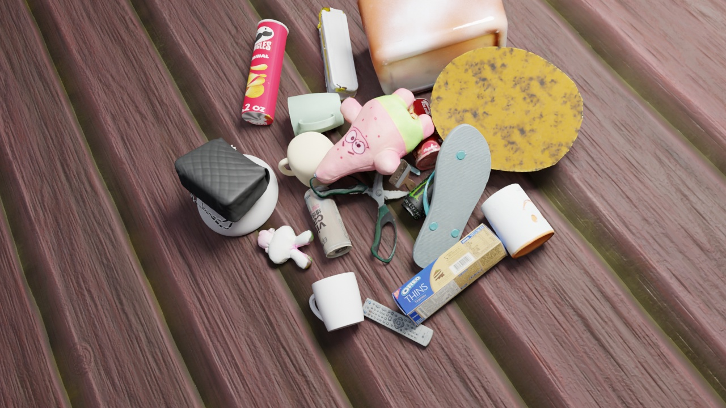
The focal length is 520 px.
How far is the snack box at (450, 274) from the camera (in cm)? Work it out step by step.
Edge pixels: (402, 311), (497, 236)
True span across the line of sight ≈ 21.1 cm
Span in the image = sqrt((497 - 402)^2 + (311 - 236)^2) = 121 px
Distance from the camera = focal length * true span / span in the image = 520 * 21.1 / 121 = 90.7 cm
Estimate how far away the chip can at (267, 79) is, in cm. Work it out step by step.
Edge pixels: (273, 19), (255, 125)
True span across the line of sight ≈ 23.2 cm
Span in the image = sqrt((273 - 255)^2 + (125 - 19)^2) = 108 px
Distance from the camera = focal length * true span / span in the image = 520 * 23.2 / 108 = 111.7 cm
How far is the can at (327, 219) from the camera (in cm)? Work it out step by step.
Edge pixels: (310, 188), (337, 256)
True span across the line of sight ≈ 14.1 cm
Span in the image = sqrt((337 - 310)^2 + (256 - 188)^2) = 73 px
Distance from the camera = focal length * true span / span in the image = 520 * 14.1 / 73 = 100.4 cm
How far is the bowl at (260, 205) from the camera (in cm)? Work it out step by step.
Edge pixels: (205, 224), (274, 173)
True span across the line of sight ≈ 17.6 cm
Span in the image = sqrt((274 - 205)^2 + (224 - 173)^2) = 86 px
Distance from the camera = focal length * true span / span in the image = 520 * 17.6 / 86 = 106.4 cm
